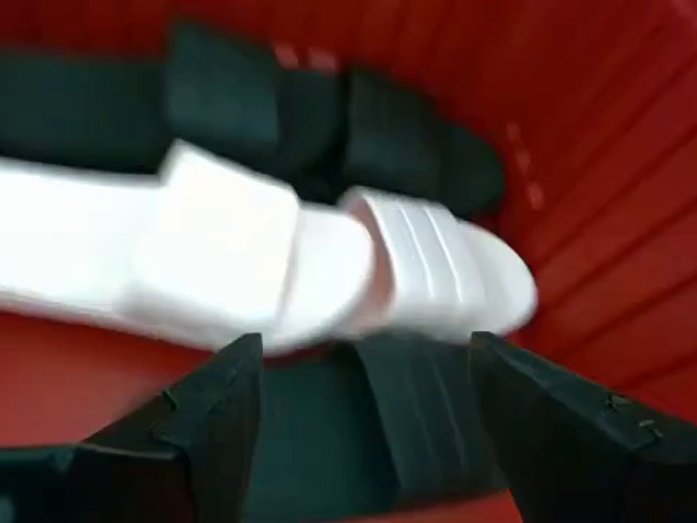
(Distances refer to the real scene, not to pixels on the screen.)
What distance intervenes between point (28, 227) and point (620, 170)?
32.3 cm

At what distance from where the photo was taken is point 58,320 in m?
0.253

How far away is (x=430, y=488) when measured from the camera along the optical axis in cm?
22.2

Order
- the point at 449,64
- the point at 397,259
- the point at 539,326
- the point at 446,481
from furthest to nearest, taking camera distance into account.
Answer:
1. the point at 449,64
2. the point at 539,326
3. the point at 397,259
4. the point at 446,481

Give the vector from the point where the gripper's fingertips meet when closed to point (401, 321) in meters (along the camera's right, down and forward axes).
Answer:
(0.026, 0.014, 0.162)

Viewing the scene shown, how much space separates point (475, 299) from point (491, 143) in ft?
0.505

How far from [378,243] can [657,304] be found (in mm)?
147

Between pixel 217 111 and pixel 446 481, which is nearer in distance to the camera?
pixel 446 481

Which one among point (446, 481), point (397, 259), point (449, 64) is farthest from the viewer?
point (449, 64)

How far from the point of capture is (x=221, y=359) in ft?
0.290

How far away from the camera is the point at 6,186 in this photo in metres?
0.241

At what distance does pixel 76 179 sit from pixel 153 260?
84mm

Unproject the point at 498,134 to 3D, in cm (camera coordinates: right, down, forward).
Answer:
(12.0, -10.1, 38.2)

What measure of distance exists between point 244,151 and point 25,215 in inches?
5.01

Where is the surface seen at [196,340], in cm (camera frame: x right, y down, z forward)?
(-8.0, 4.2, 24.2)

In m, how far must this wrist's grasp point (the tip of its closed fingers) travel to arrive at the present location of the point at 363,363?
0.132

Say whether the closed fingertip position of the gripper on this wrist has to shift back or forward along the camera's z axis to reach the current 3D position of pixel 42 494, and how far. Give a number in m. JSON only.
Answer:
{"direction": "back", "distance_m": 0.075}

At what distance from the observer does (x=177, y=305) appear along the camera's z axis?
0.728 feet

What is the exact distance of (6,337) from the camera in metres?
0.243

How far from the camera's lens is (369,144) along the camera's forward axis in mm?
321

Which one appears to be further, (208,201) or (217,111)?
(217,111)

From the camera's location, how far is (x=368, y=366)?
23.6 centimetres

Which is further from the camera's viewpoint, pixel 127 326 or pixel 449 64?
pixel 449 64

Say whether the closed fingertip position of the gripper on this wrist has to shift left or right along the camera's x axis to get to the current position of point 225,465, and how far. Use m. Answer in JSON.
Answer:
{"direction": "left", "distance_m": 0.024}

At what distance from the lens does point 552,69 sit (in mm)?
330

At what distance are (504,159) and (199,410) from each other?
1.160ft

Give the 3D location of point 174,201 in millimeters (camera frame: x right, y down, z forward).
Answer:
(-89, -31, 236)
